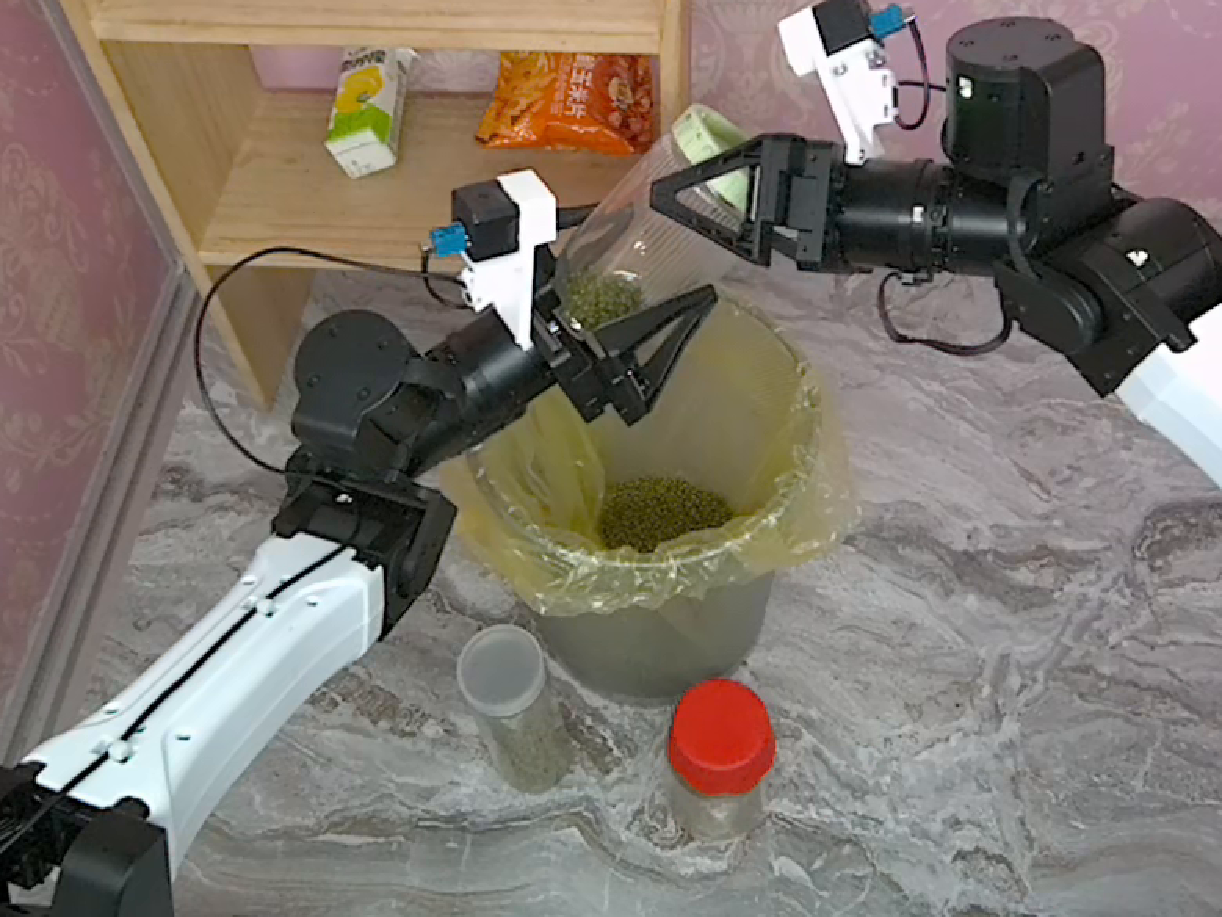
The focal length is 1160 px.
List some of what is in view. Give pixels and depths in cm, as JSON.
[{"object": "green mung beans pile", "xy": [633, 511], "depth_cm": 97.3}, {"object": "red lid glass jar", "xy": [723, 737], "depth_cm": 76.1}, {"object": "green white juice carton", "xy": [370, 85], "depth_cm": 97.1}, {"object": "white lid glass jar", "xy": [502, 666], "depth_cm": 74.4}, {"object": "orange snack bag", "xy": [535, 101], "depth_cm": 97.2}]
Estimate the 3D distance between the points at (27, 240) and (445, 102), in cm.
37.2
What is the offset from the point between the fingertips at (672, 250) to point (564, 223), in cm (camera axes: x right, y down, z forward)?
-6.4, -1.6, 0.5
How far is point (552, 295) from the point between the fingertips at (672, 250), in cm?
8.0
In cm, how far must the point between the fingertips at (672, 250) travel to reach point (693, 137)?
8.6
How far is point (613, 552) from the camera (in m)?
0.688
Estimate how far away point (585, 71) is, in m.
0.985
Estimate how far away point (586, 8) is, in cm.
77.1
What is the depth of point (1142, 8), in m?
1.054
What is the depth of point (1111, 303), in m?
0.500
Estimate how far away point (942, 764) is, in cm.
87.7
